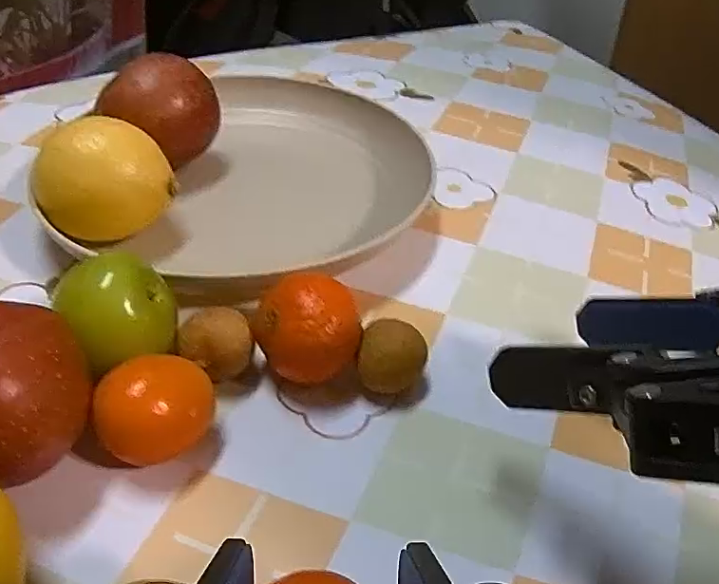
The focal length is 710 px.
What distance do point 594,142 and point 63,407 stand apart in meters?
0.374

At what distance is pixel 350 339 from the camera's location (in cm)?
24.9

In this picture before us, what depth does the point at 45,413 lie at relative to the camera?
19.0 centimetres

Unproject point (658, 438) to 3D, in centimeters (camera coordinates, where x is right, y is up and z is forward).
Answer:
(6.5, -3.0, 14.2)

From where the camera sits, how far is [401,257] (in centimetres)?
32.7

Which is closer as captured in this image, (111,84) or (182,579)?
(182,579)

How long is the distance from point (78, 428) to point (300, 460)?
2.97 inches

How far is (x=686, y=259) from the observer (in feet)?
1.158

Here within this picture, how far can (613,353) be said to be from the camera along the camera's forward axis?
182 millimetres

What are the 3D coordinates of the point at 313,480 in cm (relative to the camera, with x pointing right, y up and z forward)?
(-1.5, -6.2, 22.9)

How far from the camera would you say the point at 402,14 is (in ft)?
4.009

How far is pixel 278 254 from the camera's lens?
316 millimetres

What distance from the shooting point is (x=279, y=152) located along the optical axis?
1.259ft

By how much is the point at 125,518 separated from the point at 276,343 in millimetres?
78

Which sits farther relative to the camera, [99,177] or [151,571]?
[99,177]

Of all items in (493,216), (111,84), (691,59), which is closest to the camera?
(111,84)

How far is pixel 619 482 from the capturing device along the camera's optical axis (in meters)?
0.239

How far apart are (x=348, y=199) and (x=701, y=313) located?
0.189 metres

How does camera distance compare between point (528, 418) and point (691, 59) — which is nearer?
point (528, 418)

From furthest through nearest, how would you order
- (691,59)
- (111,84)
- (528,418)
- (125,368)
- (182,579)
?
(691,59) → (111,84) → (528,418) → (125,368) → (182,579)

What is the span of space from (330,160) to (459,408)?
17.6 centimetres

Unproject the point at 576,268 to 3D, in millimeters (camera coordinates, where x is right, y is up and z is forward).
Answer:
(105, 13, 335)

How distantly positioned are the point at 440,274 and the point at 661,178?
19.7 cm
